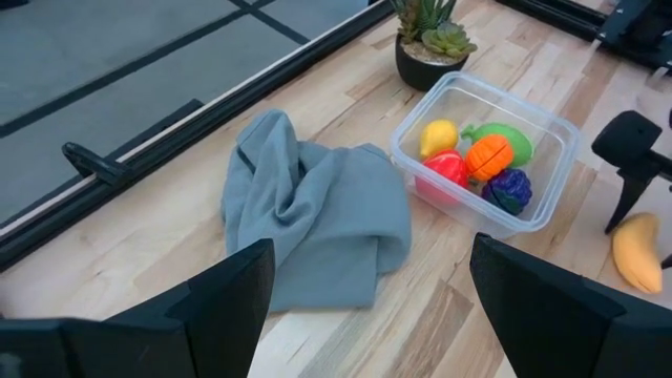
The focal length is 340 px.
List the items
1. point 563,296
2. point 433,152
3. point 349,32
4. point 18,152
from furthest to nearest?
point 18,152 > point 349,32 > point 433,152 > point 563,296

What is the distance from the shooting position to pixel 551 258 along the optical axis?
0.36m

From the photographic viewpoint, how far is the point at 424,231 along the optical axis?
1.221 feet

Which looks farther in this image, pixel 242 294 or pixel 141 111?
pixel 141 111

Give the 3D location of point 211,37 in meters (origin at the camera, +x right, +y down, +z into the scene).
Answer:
(-0.705, -0.857, 1.866)

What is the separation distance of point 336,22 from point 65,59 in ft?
4.74

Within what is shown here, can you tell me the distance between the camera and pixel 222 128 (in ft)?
1.41

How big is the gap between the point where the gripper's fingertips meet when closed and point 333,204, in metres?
0.22

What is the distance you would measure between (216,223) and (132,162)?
0.12 m

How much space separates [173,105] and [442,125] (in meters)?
1.50

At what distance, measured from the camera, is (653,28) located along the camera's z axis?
549mm

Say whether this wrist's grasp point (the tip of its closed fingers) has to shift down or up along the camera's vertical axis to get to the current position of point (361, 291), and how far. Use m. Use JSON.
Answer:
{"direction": "down", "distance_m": 0.072}

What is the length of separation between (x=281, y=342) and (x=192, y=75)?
1706 millimetres

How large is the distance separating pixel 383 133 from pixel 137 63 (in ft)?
5.79

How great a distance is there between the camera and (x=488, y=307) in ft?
0.31

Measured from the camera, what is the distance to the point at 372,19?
579 mm

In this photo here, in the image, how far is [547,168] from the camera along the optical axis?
379 mm

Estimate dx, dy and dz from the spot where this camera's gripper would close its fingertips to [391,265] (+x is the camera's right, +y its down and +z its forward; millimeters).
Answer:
(41, 52, 225)

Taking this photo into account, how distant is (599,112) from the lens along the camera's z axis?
50.1 cm

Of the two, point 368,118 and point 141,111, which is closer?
point 368,118

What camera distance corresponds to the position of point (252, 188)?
32.7cm

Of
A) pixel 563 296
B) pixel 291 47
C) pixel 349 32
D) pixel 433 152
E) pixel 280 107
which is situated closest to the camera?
pixel 563 296

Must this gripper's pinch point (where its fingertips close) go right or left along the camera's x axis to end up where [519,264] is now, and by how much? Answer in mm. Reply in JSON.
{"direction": "right", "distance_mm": 33}

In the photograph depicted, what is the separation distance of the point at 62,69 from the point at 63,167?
25.29 inches

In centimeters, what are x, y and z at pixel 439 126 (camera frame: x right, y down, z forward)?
(11.8, -7.8, 40.0)

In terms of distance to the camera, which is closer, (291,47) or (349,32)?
(349,32)

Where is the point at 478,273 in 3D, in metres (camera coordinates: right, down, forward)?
(0.041, 0.024, 0.101)
